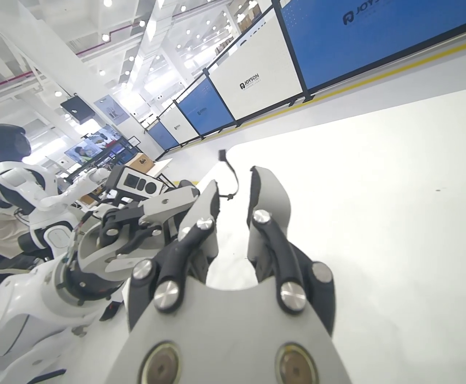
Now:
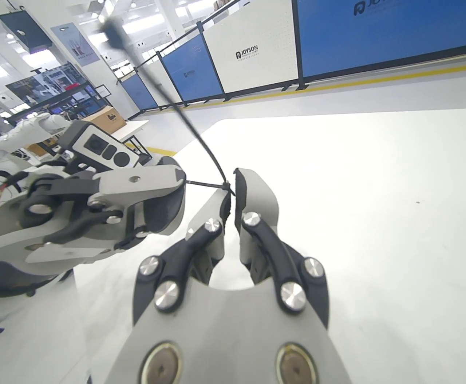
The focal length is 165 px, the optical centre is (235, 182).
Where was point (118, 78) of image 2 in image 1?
[145, 128]
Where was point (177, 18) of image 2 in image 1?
[187, 69]
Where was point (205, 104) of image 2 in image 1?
[220, 134]
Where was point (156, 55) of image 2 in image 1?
[173, 103]
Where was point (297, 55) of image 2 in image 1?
[297, 72]
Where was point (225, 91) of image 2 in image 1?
[236, 118]
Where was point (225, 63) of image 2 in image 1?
[232, 95]
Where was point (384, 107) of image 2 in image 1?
[401, 98]
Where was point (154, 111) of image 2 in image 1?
[176, 148]
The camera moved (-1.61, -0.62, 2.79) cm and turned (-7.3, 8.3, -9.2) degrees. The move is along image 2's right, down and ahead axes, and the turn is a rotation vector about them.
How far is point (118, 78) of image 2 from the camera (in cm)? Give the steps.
Match in image 1: (145, 128)
Lens distortion: small
Without the rotation = (145, 128) rotated by (7.3, -8.3, 9.2) degrees = (118, 78)
Parallax in x = 118 - 118 = 0 px, too small to triangulate
Depth ~ 415.5 cm
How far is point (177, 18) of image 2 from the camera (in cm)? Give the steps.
Match in image 1: (187, 69)
Lens distortion: small
Without the rotation = (187, 69) rotated by (7.3, -8.3, 9.2) degrees = (177, 18)
Parallax in x = 177 - 177 = 0 px, too small to triangulate
Depth ~ 395.2 cm
